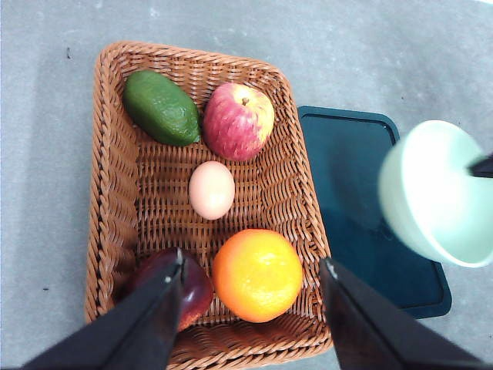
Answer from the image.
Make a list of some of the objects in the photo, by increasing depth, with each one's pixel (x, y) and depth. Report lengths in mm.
- orange fruit: [257, 274], 279 mm
- egg: [211, 185], 323 mm
- green avocado: [154, 102], 325 mm
- red apple: [238, 119], 327 mm
- brown wicker basket: [139, 207], 330 mm
- dark teal tray: [347, 150], 460 mm

